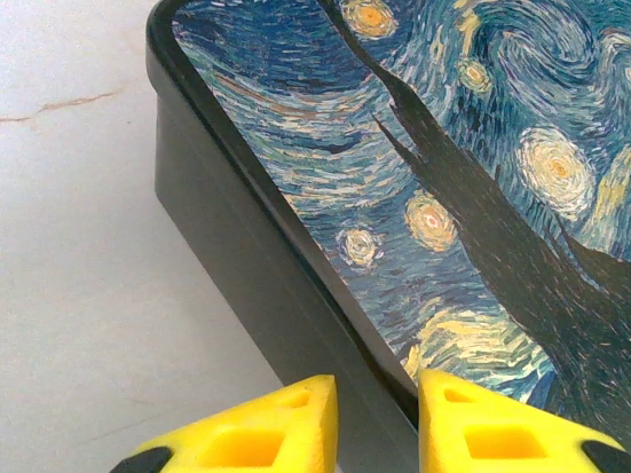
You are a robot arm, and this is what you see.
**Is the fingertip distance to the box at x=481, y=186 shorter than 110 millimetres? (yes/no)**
Yes

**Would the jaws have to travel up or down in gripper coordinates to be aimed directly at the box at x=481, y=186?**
Up

